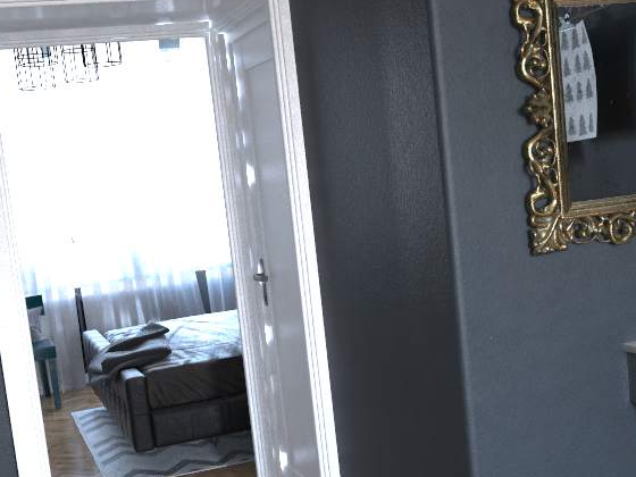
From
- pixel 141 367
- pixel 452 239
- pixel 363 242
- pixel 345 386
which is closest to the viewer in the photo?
pixel 452 239

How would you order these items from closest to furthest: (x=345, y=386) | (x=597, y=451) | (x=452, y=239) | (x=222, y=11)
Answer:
1. (x=452, y=239)
2. (x=597, y=451)
3. (x=345, y=386)
4. (x=222, y=11)

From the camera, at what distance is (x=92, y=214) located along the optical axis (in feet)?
26.0

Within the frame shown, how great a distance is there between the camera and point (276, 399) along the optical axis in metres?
4.52

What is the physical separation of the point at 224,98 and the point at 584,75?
2126 millimetres

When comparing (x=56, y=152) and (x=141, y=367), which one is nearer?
(x=141, y=367)

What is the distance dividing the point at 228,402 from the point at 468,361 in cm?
295

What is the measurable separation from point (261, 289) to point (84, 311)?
149 inches

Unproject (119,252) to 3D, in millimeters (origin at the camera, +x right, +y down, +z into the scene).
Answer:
(-1568, 114, 7972)

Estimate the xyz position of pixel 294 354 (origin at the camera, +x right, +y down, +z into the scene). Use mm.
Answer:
(-98, 488, 4198)

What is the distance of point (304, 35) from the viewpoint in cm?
350

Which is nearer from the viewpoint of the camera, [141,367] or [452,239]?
[452,239]

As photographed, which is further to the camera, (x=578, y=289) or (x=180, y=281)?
(x=180, y=281)

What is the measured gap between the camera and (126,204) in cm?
796

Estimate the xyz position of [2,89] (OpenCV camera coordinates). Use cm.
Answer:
(-237, -112, 763)

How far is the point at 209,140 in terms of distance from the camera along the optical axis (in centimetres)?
817

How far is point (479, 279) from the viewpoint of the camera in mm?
2666

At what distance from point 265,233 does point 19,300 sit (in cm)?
130

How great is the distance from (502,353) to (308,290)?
1131 millimetres

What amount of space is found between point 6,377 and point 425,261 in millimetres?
1492

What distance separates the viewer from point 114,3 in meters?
3.81

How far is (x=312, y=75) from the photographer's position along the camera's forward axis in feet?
11.4

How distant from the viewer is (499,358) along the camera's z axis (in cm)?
270
